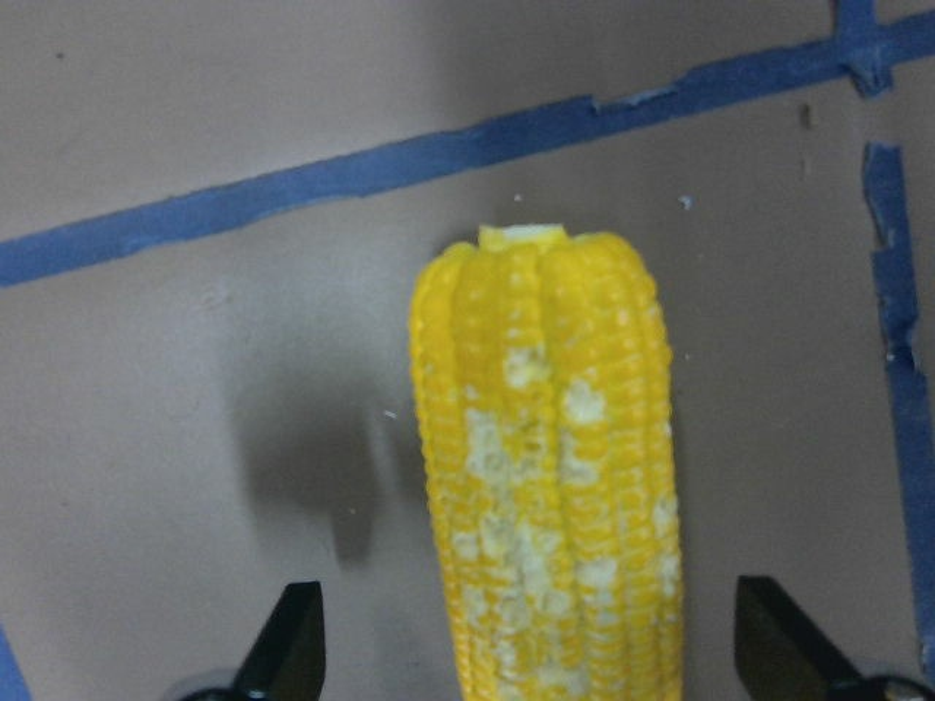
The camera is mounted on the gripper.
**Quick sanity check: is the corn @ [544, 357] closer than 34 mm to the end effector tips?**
No.

